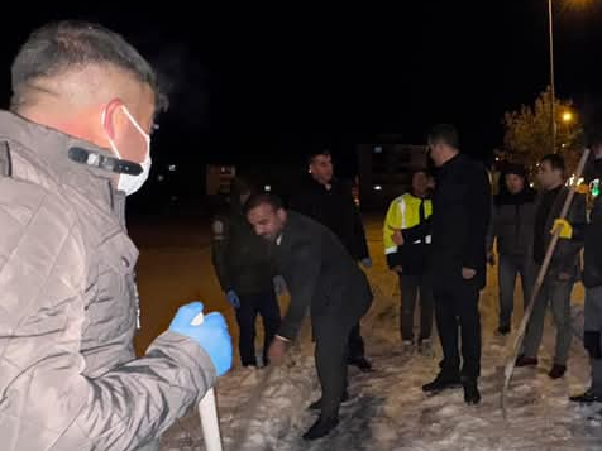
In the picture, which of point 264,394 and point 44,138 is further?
point 264,394

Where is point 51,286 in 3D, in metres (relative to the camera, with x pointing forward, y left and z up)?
(1.34, 0.45, -0.12)

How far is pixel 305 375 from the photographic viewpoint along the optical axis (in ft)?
19.5

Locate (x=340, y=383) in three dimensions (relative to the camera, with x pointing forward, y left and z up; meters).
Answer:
(4.79, -0.31, -1.17)

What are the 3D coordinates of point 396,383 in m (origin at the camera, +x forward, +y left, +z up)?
(5.71, -0.86, -1.42)

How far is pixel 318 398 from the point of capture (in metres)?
5.61

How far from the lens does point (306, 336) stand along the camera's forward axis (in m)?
7.24

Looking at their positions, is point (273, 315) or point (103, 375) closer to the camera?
point (103, 375)

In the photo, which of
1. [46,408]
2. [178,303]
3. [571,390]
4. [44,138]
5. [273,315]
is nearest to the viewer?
[46,408]

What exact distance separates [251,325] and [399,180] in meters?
47.0

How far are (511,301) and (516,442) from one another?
3069mm

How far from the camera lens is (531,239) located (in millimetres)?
6515

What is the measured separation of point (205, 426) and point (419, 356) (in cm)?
437

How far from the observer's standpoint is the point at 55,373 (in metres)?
1.30

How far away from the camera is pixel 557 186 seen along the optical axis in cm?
590

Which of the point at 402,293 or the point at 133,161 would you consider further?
the point at 402,293

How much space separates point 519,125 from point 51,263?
927 inches

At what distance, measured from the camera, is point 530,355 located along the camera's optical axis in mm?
5919

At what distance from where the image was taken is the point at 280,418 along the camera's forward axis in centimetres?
501

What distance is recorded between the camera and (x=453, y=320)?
206 inches

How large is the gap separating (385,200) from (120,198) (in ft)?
143

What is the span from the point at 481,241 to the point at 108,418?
4.24 m

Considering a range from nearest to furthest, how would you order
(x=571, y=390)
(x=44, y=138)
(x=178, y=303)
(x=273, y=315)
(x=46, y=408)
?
(x=46, y=408) < (x=44, y=138) < (x=571, y=390) < (x=273, y=315) < (x=178, y=303)
